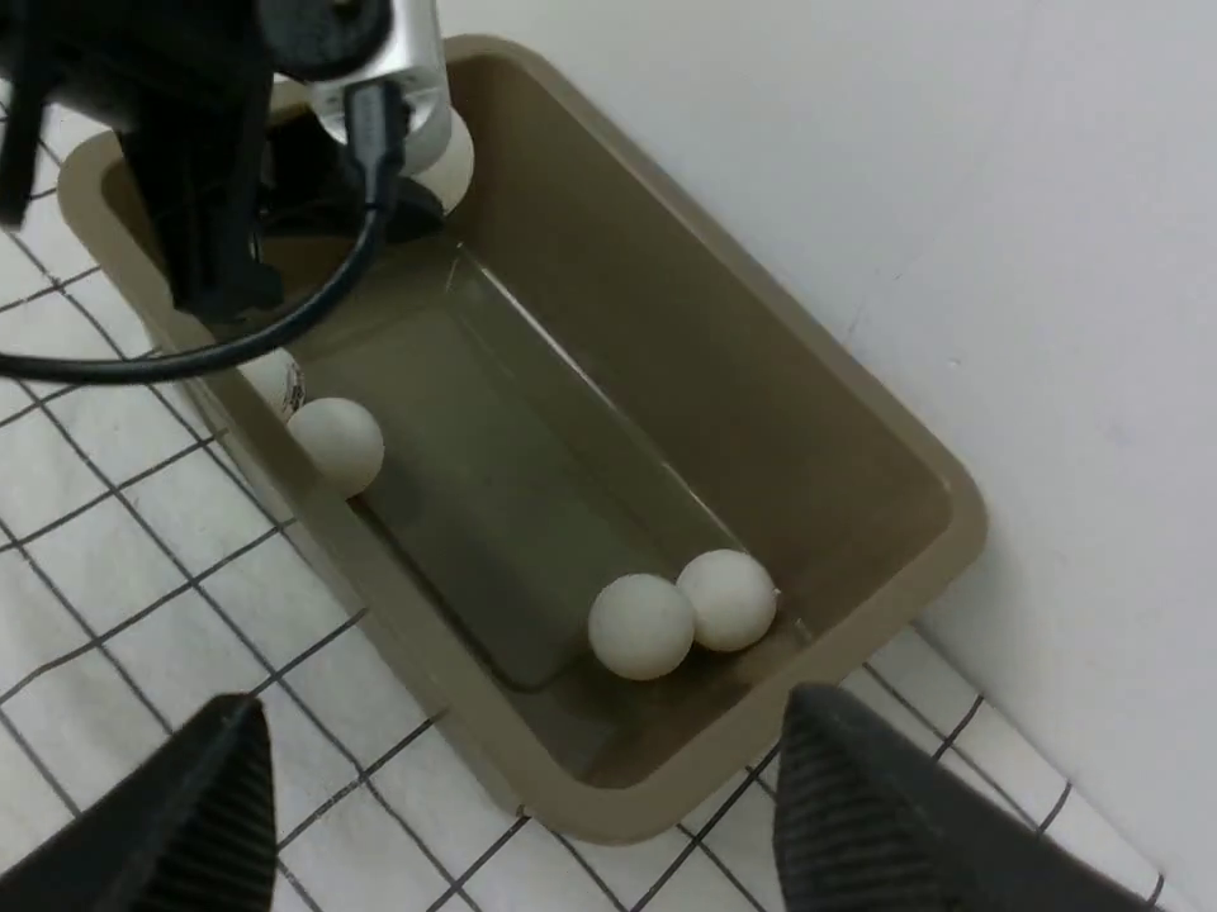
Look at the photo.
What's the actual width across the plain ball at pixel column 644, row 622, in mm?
Looks like 39 mm.

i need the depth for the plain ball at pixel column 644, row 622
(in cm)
The camera is 42.3 cm from the plain ball at pixel column 644, row 622.

